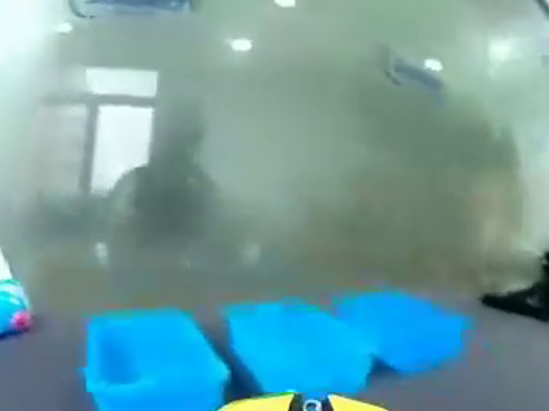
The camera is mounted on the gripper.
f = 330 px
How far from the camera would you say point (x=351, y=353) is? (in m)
Roughly 0.293 meters.
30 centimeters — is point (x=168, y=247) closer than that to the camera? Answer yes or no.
no
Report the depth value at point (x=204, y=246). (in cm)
Maybe 53.4 centimeters.
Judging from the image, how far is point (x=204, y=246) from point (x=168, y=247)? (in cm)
Around 6.0 centimeters.
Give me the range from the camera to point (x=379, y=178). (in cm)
Maybe 66.9 centimeters.
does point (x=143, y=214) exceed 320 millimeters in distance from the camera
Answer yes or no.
yes
